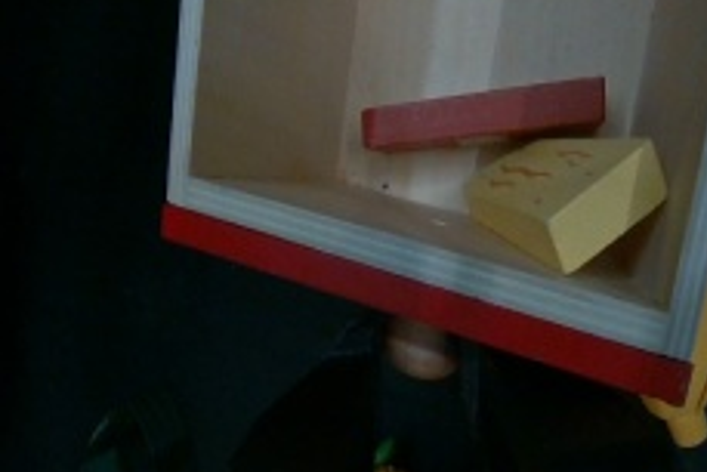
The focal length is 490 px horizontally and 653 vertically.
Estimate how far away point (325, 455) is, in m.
0.078
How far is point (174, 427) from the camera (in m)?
0.217
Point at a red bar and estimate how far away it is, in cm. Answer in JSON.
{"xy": [486, 118], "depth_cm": 13.3}
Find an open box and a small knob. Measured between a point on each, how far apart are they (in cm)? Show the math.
Open box: pixel (427, 16), depth ~ 15.1 cm
Small knob: pixel (418, 353), depth ~ 12.3 cm
Difference in the image plane ~ 7.6 cm
Depth difference = 15.1 - 12.3 = 2.8 cm
Straight-line distance = sqrt(difference in the image plane**2 + depth difference**2) = sqrt(7.6**2 + 2.8**2) = 8.1 cm
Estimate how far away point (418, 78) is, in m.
0.152
